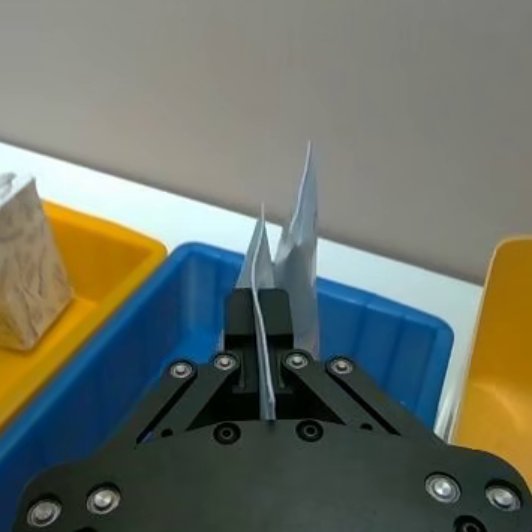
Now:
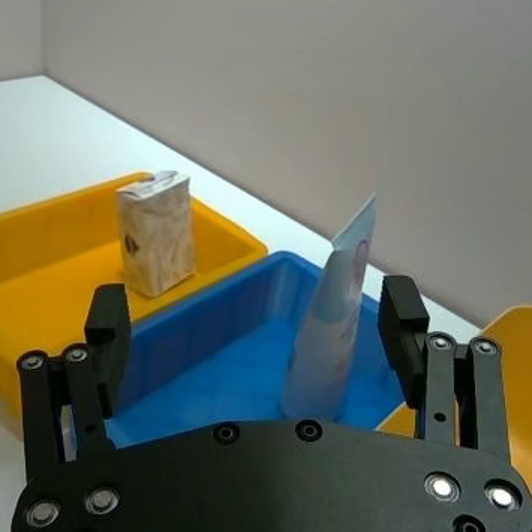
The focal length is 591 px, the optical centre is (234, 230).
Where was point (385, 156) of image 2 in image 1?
[272, 94]
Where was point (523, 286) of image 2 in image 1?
[465, 211]
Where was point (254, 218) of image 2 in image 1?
[125, 205]
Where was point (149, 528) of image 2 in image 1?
on the gripper
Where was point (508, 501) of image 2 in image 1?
on the gripper
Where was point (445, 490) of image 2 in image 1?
on the gripper
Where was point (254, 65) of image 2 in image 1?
[77, 13]
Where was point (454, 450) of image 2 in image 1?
on the gripper
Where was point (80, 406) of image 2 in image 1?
on the gripper
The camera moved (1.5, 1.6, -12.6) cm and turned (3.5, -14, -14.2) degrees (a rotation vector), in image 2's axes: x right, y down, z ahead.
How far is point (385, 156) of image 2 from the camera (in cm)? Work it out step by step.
In image 1: (272, 94)
Lens distortion: small
Corrected for the turn = (272, 94) rotated by (-3.5, 14, 14.2) degrees = (449, 157)
Shift in x = 449 - 385 = 64 px
Pixels from centre = 449 - 234 = 215 px
Depth = (focal length * move right - pixels from centre * move ahead) / shift = (591 * 1.5 - 215 * (-12.6)) / 64 = (886.5 - (-2709)) / 64 = 3595.5 / 64 = 56.2 cm
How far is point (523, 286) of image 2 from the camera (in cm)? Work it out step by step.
In image 1: (465, 211)
Lens distortion: small
Corrected for the turn = (465, 211) rotated by (-3.5, 14, 14.2) degrees = (645, 332)
Shift in x = 645 - 523 = 122 px
Pixels from centre = 645 - 234 = 411 px
Depth = (focal length * move right - pixels from centre * move ahead) / shift = (591 * 1.5 - 411 * (-12.6)) / 122 = (886.5 - (-5178.6)) / 122 = 6065.1 / 122 = 49.7 cm
